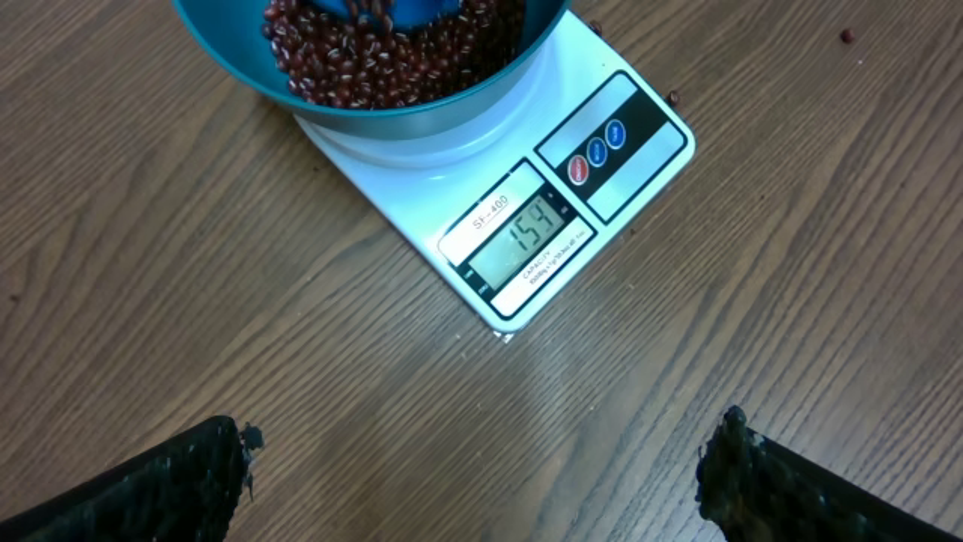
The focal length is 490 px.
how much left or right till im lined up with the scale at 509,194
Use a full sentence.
The lateral move that lines the hand up with the scale at 509,194 is 1.4 cm right.

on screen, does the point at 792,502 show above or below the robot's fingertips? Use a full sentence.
In the picture, the point at 792,502 is below the robot's fingertips.

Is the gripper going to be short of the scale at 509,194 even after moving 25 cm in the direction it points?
No

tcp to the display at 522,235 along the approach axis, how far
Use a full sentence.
Ignoring sideways offset, the display at 522,235 is ahead of the fingertips along the gripper's pointing direction by 16.6 cm.

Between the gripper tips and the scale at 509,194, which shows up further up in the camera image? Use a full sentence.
In the camera image, the scale at 509,194 appears further up.

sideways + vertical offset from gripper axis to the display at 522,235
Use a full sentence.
Aligning the claw with the display at 522,235 in the gripper frame takes 2.1 cm right and 2.2 cm down.

